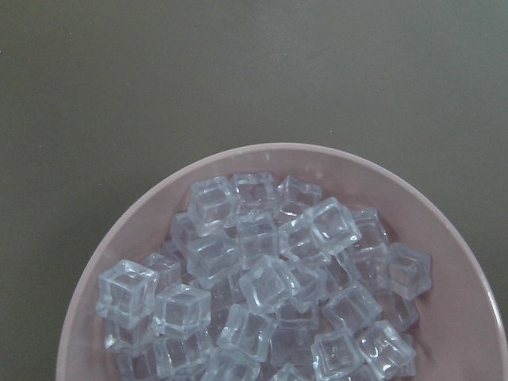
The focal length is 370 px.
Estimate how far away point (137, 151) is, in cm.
28.2
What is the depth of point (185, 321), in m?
0.205
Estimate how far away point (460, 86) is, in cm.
31.6
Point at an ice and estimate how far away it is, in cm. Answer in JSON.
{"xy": [128, 285], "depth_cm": 18.9}
